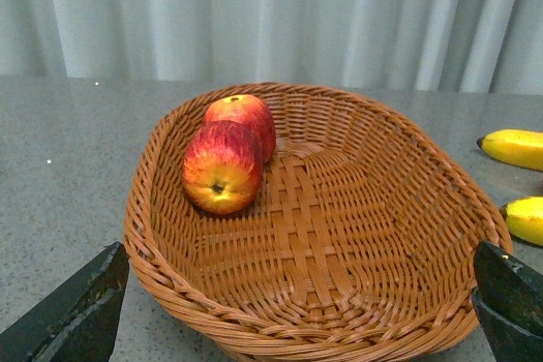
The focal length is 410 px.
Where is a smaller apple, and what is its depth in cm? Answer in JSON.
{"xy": [244, 109], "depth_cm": 37.4}
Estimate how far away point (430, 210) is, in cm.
30.9
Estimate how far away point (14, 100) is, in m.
0.573
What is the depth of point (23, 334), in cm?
6.8
